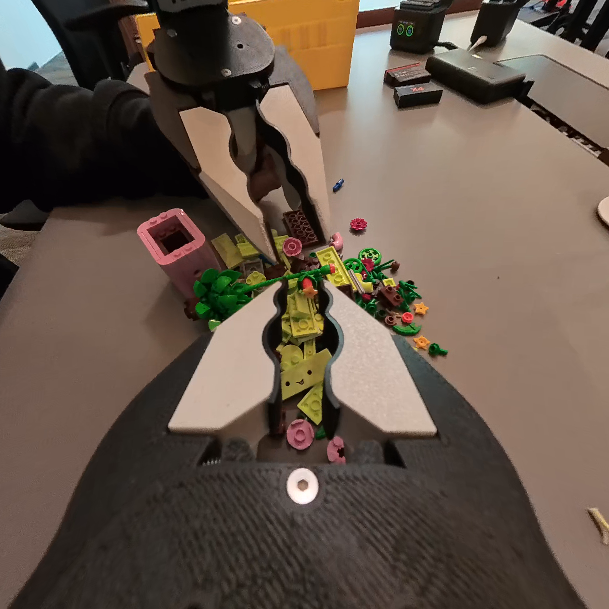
nearer of the spot at pixel (113, 377) and the spot at pixel (69, 79): The spot at pixel (113, 377)
the spot at pixel (140, 487) distance from lens: 0.053 meters
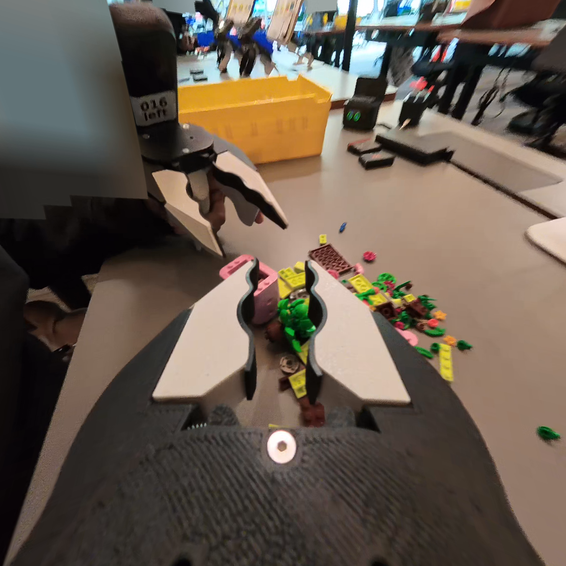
nearer of the spot at pixel (405, 306) and the spot at pixel (404, 87): The spot at pixel (405, 306)
the spot at pixel (498, 381) distance from lens: 0.189 meters
